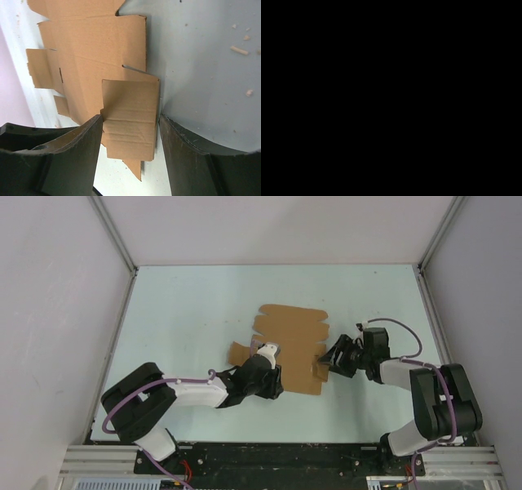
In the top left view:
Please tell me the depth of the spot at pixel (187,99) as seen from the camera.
131 mm
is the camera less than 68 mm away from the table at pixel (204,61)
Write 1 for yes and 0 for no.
0
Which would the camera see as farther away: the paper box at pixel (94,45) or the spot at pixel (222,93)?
The paper box at pixel (94,45)
